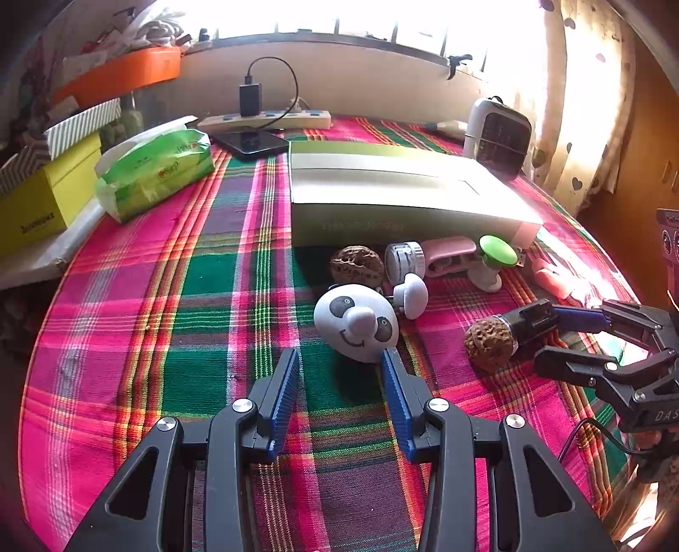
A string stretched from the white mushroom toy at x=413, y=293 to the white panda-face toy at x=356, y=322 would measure 39 millimetres.
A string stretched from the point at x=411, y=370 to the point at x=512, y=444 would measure 79 millimetres.
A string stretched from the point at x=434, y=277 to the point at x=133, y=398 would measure 208 millimetres.
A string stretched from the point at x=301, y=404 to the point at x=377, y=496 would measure 57 millimetres.
